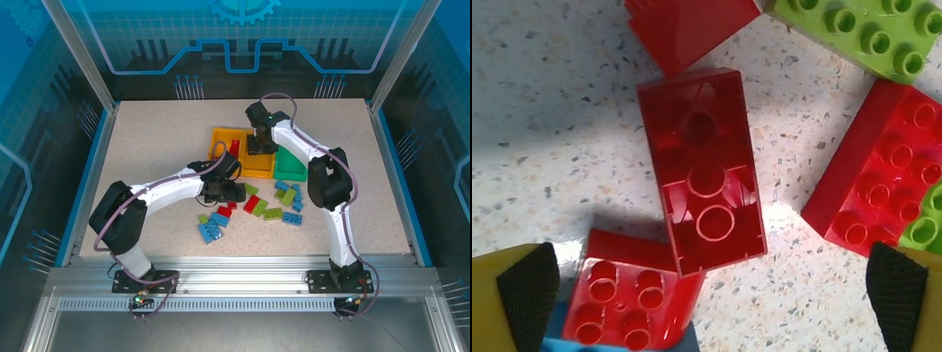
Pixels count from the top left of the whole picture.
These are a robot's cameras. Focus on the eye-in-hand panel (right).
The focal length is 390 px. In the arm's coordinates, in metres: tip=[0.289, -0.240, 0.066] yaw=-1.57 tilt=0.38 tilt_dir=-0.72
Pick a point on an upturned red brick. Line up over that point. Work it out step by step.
Upturned red brick: at (702, 173)
Where the gripper would land: (686, 208)
Error right in the image ~ 0.005 m
Error up in the image ~ 0.012 m
Image right, in the arm's axes = (cos(yaw), sin(yaw)) = (cos(-1.57), sin(-1.57)) = (0.001, -1.000)
Image up, in the arm's axes = (-sin(yaw), cos(yaw)) = (1.000, 0.001)
Move = error right * image right + error up * image up = 0.005 * (0.001, -1.000) + 0.012 * (1.000, 0.001) = (0.012, -0.005) m
Goal = tip + move = (0.289, -0.240) + (0.012, -0.005) = (0.301, -0.245) m
Length of the move = sqrt(0.012**2 + (-0.005)**2) = 0.013 m
Already lined up (within 0.02 m)? 0.013 < 0.02, so yes
